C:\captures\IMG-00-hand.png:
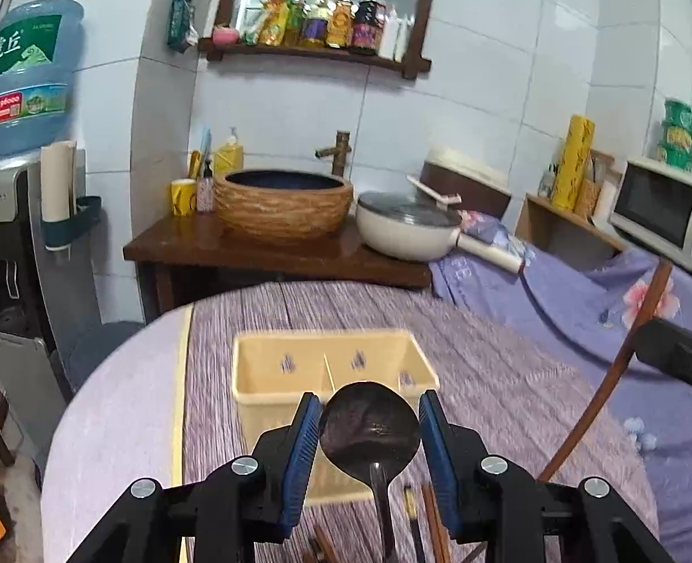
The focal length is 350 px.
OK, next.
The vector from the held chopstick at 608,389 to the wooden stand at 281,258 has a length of 0.75 m.
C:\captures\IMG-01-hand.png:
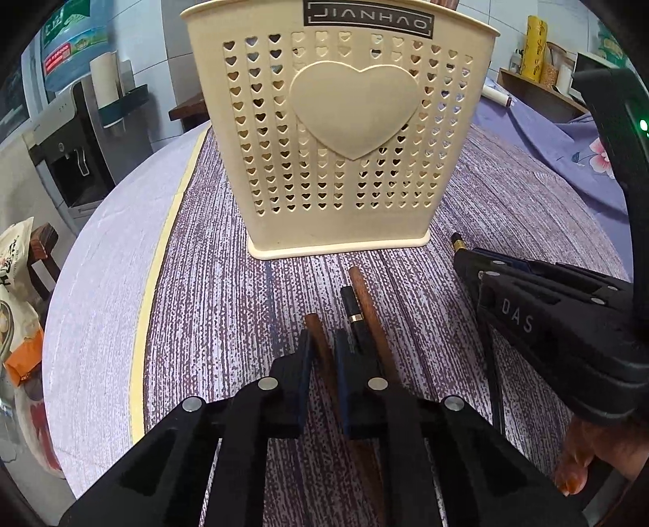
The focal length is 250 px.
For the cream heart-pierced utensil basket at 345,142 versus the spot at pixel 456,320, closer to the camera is the cream heart-pierced utensil basket at 345,142.
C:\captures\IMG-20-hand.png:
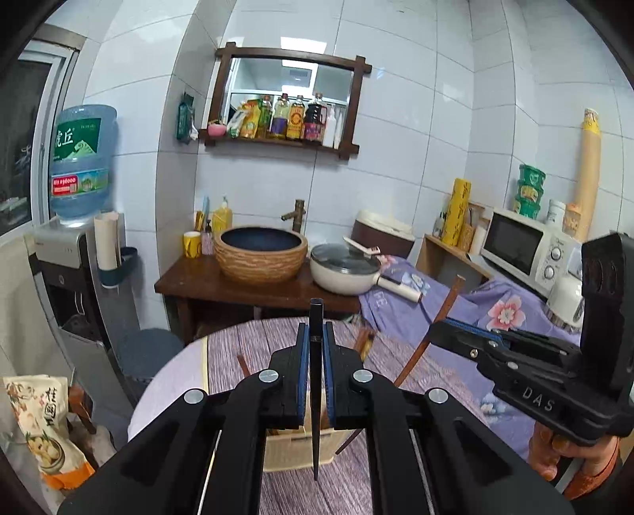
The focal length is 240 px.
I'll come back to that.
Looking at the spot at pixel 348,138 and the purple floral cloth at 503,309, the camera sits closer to the purple floral cloth at 503,309.
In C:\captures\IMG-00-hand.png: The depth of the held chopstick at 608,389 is 0.11 m.
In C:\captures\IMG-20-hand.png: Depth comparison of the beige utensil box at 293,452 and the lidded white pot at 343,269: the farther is the lidded white pot.
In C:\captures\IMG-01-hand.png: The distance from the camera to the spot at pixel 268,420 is 0.07 m.
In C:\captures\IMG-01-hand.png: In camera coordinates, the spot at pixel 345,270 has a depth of 0.16 m.
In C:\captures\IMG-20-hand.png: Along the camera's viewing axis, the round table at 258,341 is 0.61 m out.
